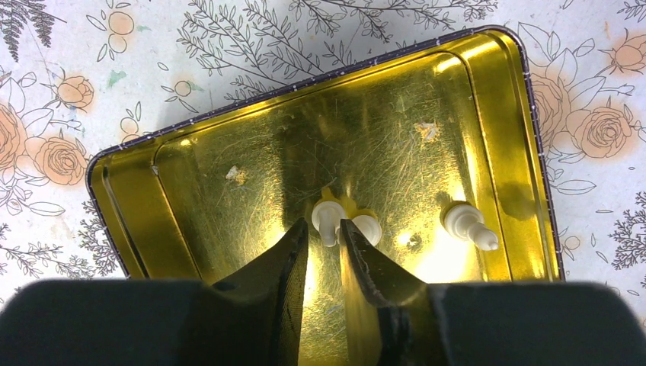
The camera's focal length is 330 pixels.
- Estimate the straight-line distance from the gripper tips to the glossy yellow square tray at pixel (402, 133).
- approximately 63 mm
